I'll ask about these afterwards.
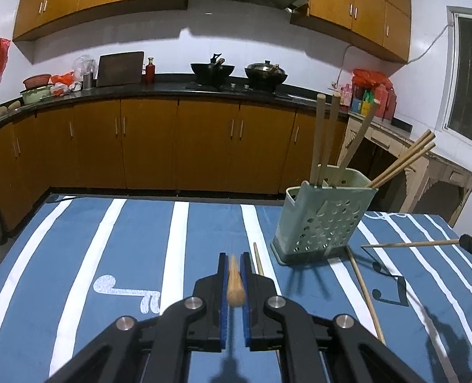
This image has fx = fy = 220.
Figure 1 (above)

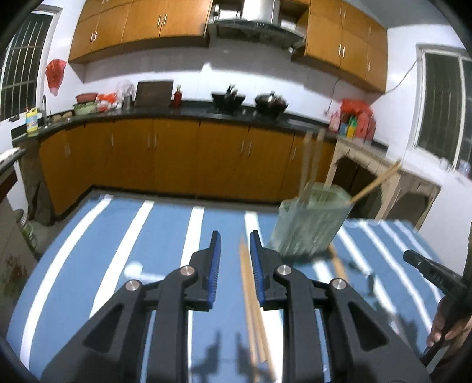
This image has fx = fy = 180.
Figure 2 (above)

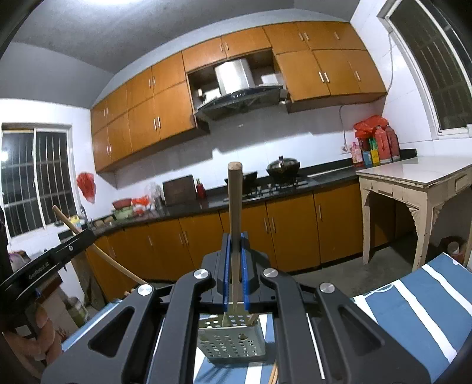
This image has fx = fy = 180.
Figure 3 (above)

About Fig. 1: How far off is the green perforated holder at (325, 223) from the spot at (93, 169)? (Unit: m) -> ~1.64 m
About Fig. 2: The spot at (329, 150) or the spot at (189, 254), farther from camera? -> The spot at (329, 150)
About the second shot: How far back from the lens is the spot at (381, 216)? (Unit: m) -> ~0.84 m
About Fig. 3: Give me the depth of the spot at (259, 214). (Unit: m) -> ~1.43 m
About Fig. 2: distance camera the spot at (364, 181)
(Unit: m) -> ~1.64 m
